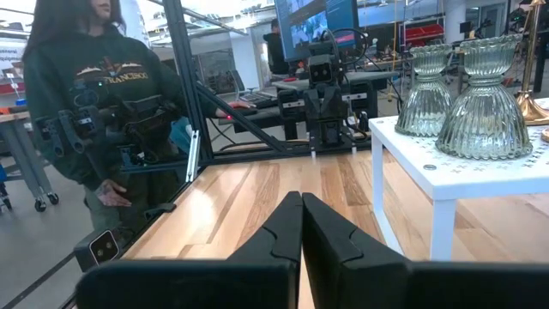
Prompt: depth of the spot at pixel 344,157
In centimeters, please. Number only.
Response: 71.4

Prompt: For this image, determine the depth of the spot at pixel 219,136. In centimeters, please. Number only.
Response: 95.7

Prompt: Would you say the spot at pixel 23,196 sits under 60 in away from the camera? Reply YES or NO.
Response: NO.

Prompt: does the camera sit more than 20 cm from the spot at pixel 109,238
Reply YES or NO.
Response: YES.

